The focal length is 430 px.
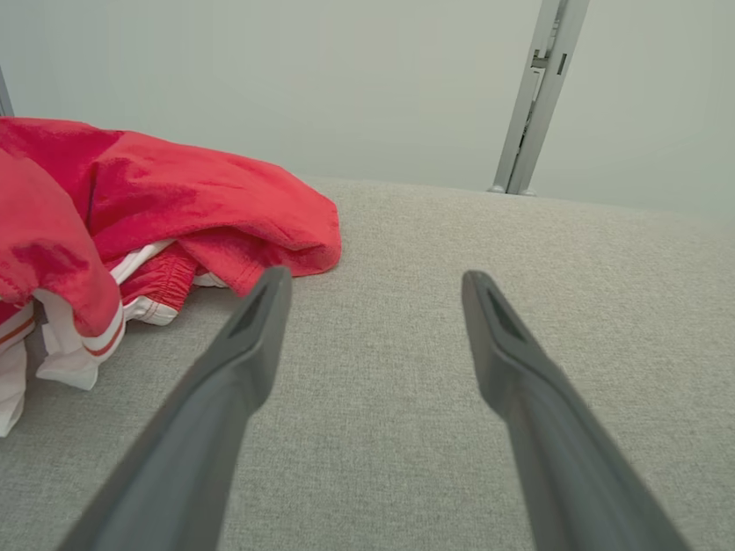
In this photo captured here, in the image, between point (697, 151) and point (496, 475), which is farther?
point (697, 151)

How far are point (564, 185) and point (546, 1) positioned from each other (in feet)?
1.132

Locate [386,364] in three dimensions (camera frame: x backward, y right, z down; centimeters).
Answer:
(-26.7, 1.2, 5.5)

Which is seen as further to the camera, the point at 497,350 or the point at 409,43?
the point at 409,43

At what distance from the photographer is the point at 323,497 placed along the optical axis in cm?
20.6

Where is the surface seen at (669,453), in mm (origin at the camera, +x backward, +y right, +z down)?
(-240, 170, 100)

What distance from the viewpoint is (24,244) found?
15.3cm

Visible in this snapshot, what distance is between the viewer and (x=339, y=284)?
32.3 centimetres

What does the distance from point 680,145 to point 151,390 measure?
97.6cm

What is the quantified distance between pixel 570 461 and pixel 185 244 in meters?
0.254

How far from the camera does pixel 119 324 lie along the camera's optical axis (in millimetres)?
192

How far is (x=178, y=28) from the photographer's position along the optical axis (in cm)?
72.3

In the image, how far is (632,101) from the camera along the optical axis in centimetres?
77.0

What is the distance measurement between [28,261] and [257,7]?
2.349 feet

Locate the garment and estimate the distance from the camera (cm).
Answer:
[20, 247], 15.2 cm

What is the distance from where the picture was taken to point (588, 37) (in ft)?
2.351

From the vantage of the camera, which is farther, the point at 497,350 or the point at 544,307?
the point at 544,307

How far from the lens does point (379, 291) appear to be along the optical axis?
0.320 m
